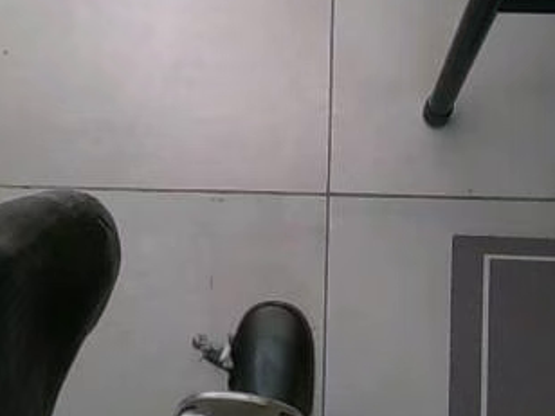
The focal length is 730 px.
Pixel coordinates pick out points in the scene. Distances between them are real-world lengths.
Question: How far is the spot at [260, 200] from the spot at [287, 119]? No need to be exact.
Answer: 0.08m

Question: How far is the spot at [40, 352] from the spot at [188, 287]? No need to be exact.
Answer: 0.58m

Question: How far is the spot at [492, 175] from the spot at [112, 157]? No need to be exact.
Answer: 0.34m

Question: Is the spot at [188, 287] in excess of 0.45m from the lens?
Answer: yes

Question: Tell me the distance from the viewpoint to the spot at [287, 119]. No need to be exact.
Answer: 0.65m

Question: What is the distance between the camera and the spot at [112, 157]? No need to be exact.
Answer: 0.66m

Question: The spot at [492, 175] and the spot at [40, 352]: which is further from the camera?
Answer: the spot at [492, 175]

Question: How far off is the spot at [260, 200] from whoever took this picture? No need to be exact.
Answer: 0.65m

